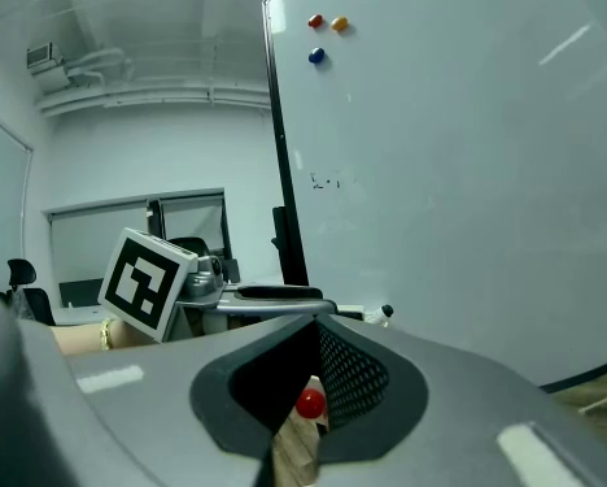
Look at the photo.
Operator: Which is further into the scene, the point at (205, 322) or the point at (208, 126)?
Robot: the point at (208, 126)
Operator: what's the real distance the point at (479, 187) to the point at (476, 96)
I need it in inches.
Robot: 4.3 inches
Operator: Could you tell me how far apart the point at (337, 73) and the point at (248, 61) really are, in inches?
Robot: 102.7 inches
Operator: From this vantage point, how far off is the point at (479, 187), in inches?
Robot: 6.2 inches
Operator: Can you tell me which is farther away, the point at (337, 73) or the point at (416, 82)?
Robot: the point at (337, 73)
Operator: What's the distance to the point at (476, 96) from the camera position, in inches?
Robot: 5.4 inches
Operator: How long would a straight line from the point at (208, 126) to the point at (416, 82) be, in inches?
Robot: 91.2 inches
